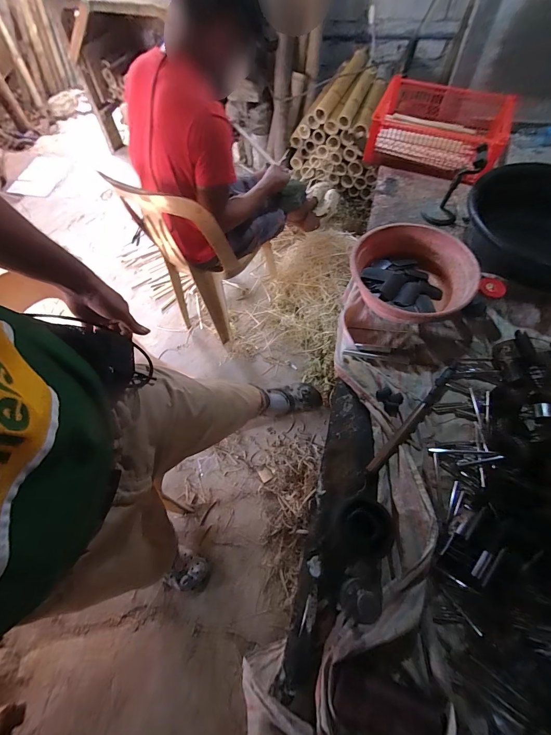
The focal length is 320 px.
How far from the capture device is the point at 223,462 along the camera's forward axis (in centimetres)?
125.2

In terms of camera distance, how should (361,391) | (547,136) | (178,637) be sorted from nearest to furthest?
(361,391) < (178,637) < (547,136)

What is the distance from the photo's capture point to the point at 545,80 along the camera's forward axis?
1.097 metres

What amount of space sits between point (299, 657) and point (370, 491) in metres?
0.313

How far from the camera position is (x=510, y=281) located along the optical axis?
86.8 centimetres

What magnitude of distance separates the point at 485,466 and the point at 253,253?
99.6 cm

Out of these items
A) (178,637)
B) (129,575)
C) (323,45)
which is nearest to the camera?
(129,575)

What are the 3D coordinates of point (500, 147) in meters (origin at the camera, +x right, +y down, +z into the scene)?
(0.717, -0.701, 1.027)

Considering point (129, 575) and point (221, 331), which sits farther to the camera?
point (221, 331)

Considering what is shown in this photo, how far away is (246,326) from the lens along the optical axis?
154.2cm

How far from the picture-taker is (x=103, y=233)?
194.8 cm

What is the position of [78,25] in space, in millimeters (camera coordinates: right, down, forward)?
(-1075, -1871, 1764)

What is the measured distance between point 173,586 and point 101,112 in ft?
8.782

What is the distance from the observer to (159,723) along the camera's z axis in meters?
0.830

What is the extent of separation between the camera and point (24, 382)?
26.5 cm

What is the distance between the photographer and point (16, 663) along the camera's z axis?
3.065 feet

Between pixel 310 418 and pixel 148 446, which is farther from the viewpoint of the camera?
pixel 310 418

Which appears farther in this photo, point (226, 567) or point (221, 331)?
point (221, 331)

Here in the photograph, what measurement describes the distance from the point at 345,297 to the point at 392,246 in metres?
0.193

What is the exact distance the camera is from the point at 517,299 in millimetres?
884

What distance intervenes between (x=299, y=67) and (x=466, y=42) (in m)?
0.800

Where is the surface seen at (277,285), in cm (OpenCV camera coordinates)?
(0.9, -38.7, 151.5)

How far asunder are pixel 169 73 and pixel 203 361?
974 millimetres
